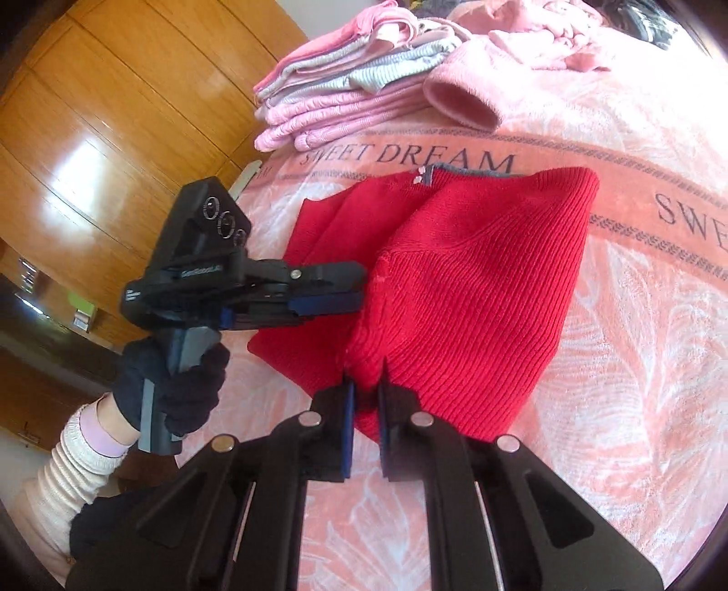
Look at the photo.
What distance separates the surface at (254, 367) from the camera? Approx. 31.3 centimetres
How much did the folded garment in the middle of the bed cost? The photo doesn't show its price, so I can't tell.
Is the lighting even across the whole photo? No, the upper right is very bright while the lower left is much darker.
What's the z-distance of the spot @ (460, 100) from the camera? Approx. 29.2 centimetres
How far away does the red knit sweater @ (478, 291) sit from the point where this was shot? Approx. 16.1 centimetres
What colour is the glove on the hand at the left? Black
From the camera's point of view, is the surface at (461, 109) more than 10 centimetres away? Reply YES or NO. YES
